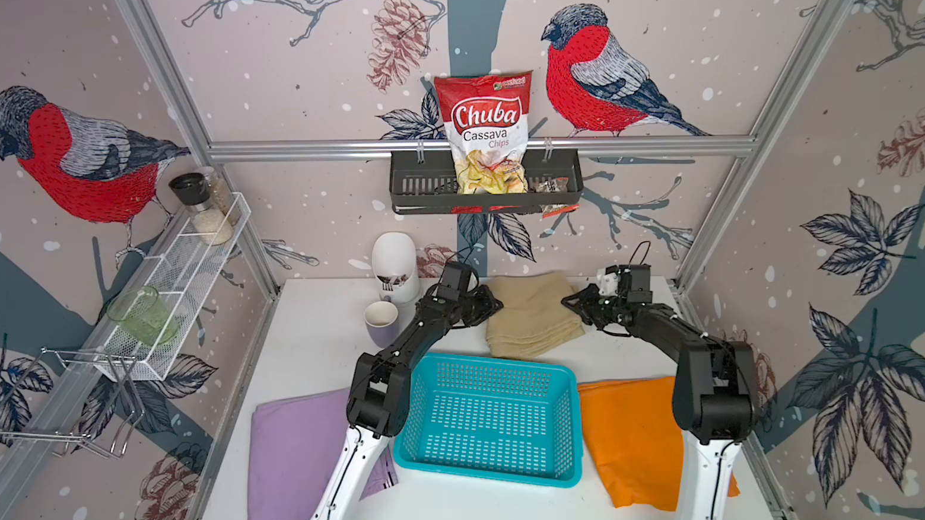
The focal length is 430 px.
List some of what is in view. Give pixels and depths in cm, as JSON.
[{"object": "small glass spice jar", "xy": [222, 195], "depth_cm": 87.0}, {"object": "black lid spice jar", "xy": [193, 190], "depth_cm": 79.8}, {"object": "wire hook rack", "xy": [92, 399], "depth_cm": 68.7}, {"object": "green glass bowl", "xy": [143, 312], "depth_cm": 68.4}, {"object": "red Chuba chips bag", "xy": [485, 116], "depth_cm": 81.3}]
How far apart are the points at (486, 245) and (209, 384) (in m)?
0.77
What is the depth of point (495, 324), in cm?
104.2
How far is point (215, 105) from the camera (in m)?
0.90
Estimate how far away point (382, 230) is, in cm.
111.4
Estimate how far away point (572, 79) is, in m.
0.88
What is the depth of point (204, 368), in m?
0.98
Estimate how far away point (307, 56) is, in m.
0.83
